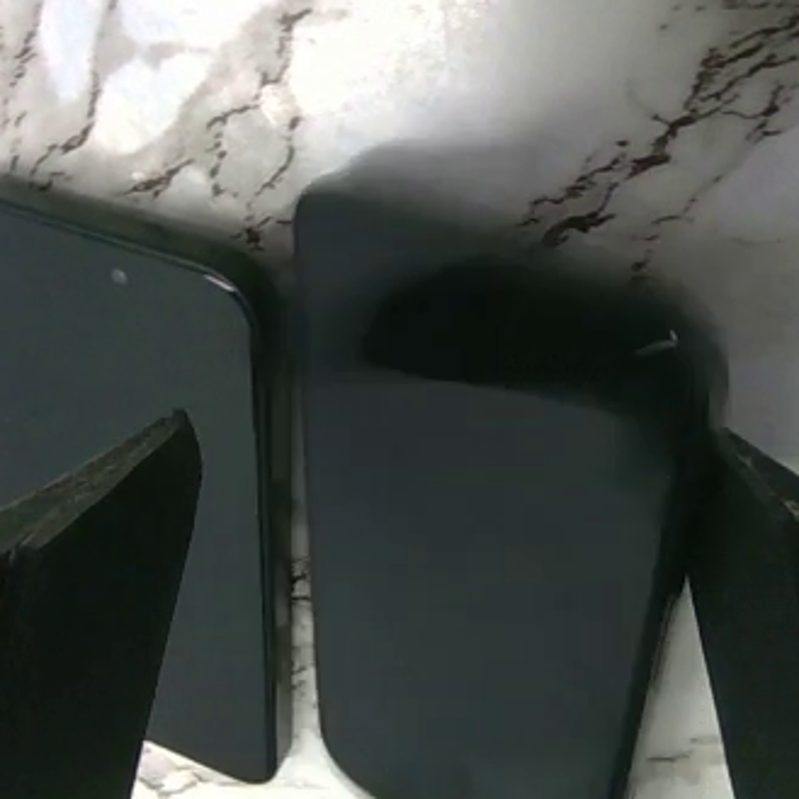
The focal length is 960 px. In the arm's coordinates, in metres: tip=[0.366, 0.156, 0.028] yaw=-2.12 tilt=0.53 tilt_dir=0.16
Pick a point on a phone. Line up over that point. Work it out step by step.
Phone: at (506, 401)
Where the gripper would land: (447, 422)
Offset right in the picture ≈ 0.010 m
Offset up in the picture ≈ 0.006 m
Picture right, in the arm's axes = (cos(yaw), sin(yaw)) = (cos(-2.12), sin(-2.12)) = (-0.522, -0.853)
Picture up, in the arm's axes = (-sin(yaw), cos(yaw)) = (0.853, -0.522)
Move = offset right · picture right + offset up · picture up = 0.010 · (-0.522, -0.853) + 0.006 · (0.853, -0.522) = (0.000, -0.012) m
Target = tip + move = (0.366, 0.156) + (0.000, -0.012) = (0.366, 0.144) m
Distance to move = √(0.000² + (-0.012)²) = 0.012 m
Lined up before moving (within 0.02 m)? 0.012 < 0.02, so yes
